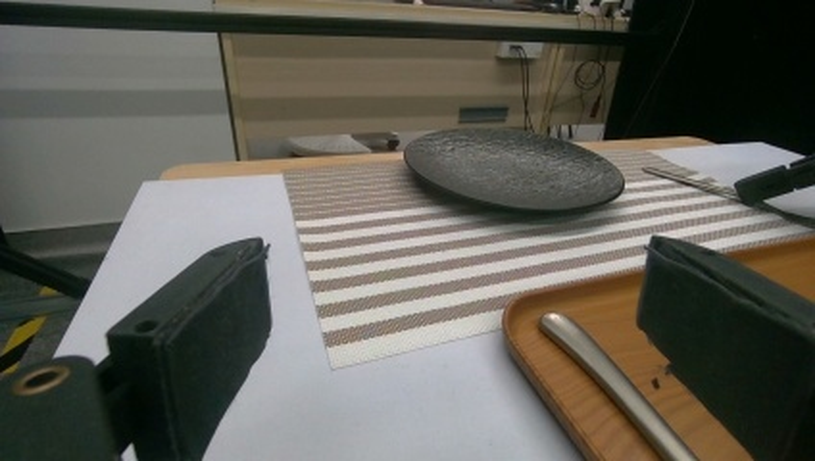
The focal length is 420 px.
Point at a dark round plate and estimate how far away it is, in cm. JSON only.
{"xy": [510, 168], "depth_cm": 43.1}
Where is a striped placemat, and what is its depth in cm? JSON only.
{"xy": [423, 260], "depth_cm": 28.6}
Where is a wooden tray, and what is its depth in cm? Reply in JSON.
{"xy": [598, 302], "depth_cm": 25.3}
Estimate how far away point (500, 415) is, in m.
0.18
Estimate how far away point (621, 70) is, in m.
1.41
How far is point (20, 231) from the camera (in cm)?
124.1
